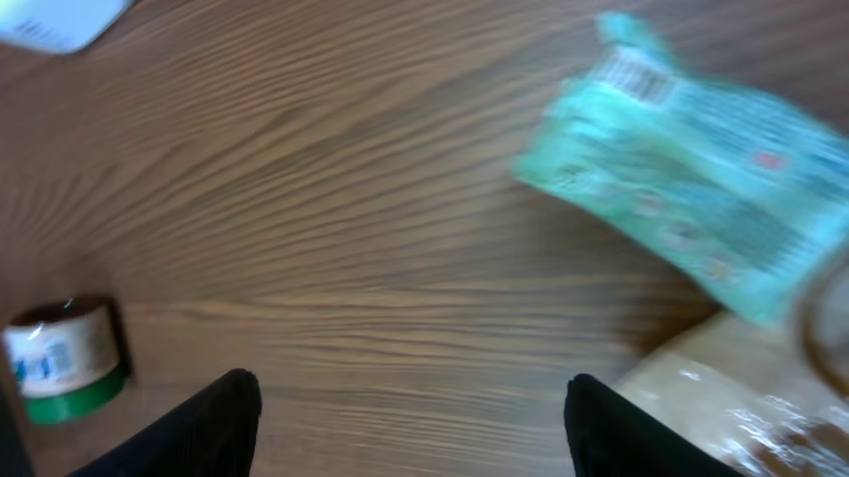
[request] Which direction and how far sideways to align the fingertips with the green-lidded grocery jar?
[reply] Should be 0.284 meters left.
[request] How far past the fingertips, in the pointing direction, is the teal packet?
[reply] 0.098 meters along the approach axis.
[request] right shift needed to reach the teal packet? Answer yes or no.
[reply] yes
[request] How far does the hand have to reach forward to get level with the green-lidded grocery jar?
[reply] Around 0.192 meters to go.
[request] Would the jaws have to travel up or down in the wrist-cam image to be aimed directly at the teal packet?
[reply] Shift up, then it points at the teal packet.
